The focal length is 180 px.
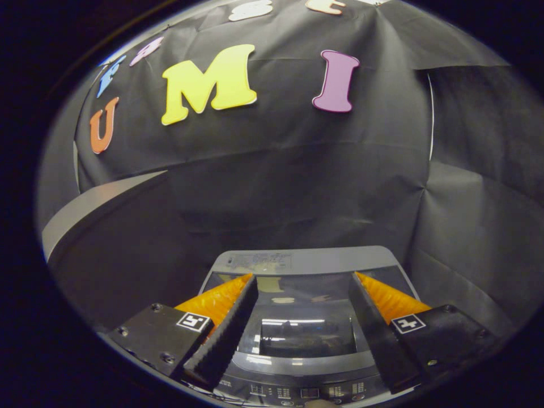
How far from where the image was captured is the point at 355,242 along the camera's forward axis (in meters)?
0.608

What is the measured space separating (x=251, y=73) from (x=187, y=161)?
0.390 meters

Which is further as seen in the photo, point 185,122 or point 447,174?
point 185,122

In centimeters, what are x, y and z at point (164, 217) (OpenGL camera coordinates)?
(-47.3, -6.5, -68.3)

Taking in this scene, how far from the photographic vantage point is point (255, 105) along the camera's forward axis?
0.476m

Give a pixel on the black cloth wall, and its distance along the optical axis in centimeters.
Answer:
(291,187), 59.9 centimeters

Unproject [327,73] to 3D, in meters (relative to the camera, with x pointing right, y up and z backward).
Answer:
(0.140, 0.469, -0.402)

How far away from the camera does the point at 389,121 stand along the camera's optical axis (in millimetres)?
429

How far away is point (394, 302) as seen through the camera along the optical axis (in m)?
0.079

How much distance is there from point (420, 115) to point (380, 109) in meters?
0.150

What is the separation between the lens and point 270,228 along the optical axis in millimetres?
672

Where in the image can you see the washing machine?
(303, 317)

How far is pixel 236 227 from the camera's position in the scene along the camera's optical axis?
681mm

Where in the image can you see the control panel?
(303, 391)

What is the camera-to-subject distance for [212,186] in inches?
24.15

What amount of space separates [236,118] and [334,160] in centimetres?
35.0

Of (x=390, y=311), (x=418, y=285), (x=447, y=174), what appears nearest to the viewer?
(x=390, y=311)

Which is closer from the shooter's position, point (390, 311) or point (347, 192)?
point (390, 311)

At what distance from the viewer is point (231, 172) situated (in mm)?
588

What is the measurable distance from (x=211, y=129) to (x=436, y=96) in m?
0.769
